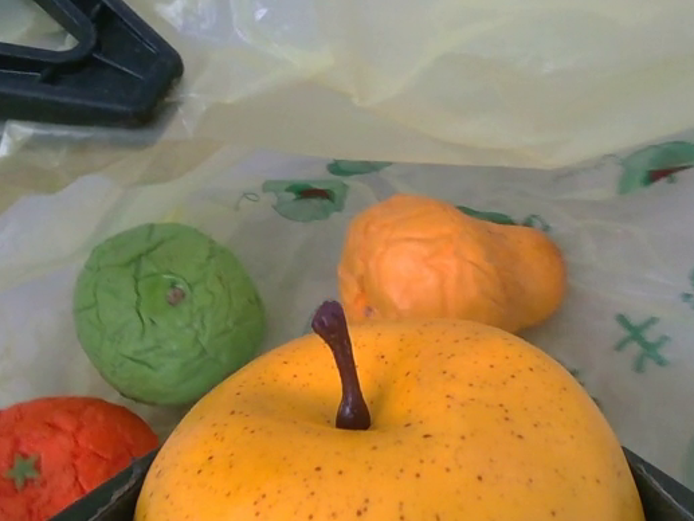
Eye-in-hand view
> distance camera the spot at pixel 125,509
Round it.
0.07 meters
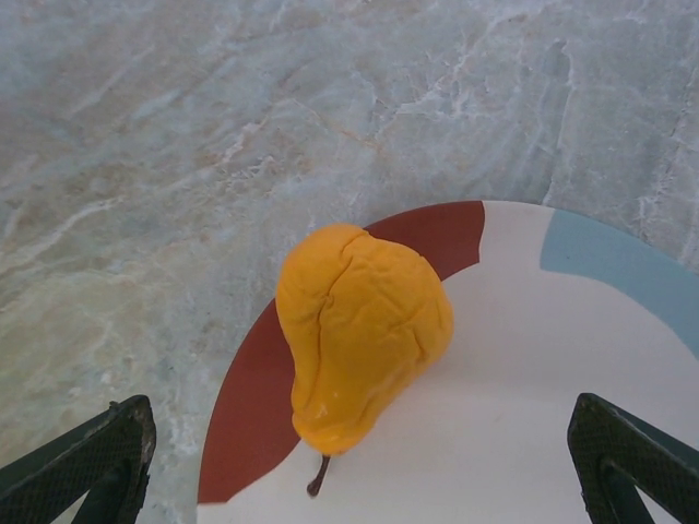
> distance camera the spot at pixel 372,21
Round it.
0.29 meters
